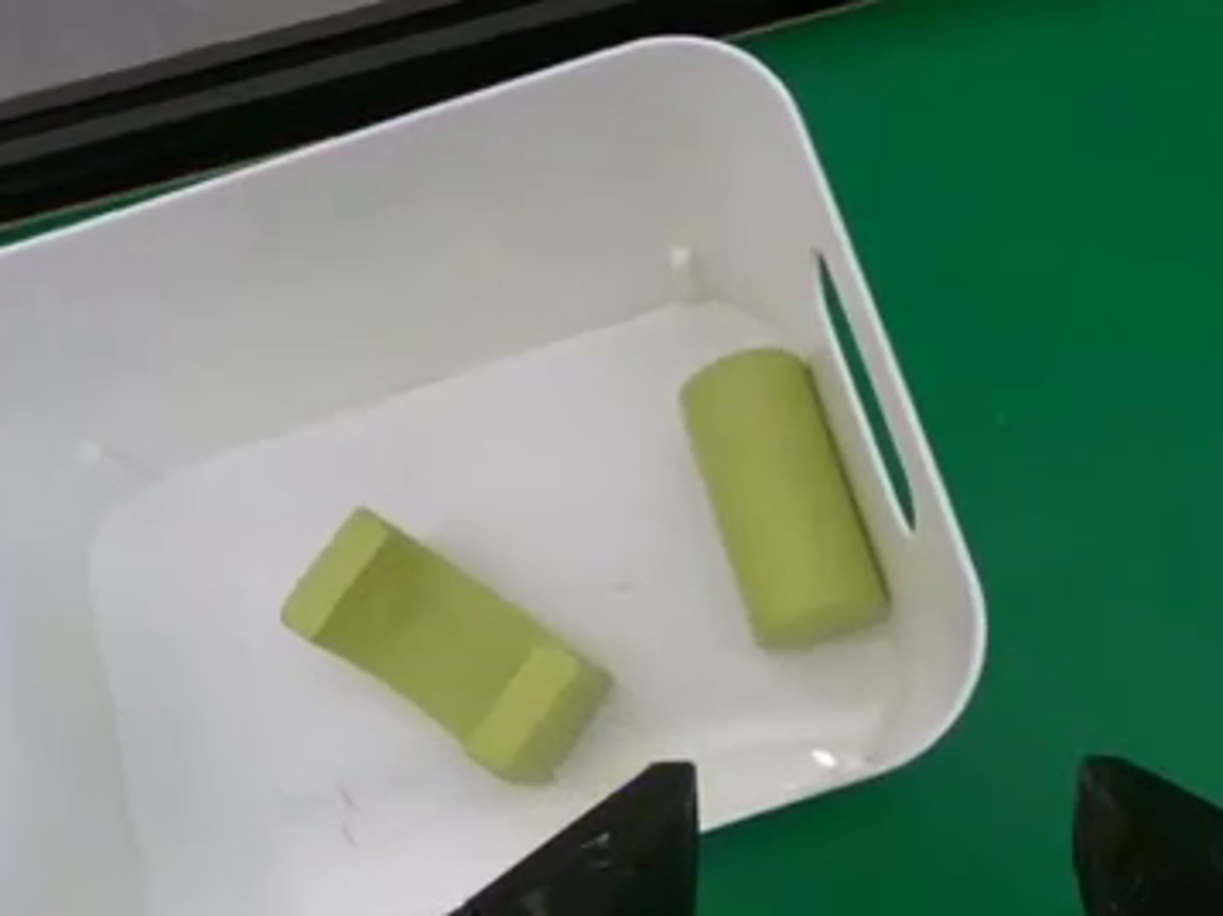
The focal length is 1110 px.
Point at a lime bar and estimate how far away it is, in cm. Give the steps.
Pixel: (766, 459)
Opposite edges: (734, 355), (828, 637)
Size in pixels = sqrt((828 - 734)^2 + (637 - 355)^2) = 297 px
Actual size ≈ 6.5 cm
Distance from the camera = focal length * actual size / size in pixels = 1110 * 6.5 / 297 = 24.3 cm
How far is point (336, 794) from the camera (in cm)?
25.5
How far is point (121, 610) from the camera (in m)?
0.267
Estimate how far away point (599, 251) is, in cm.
24.6
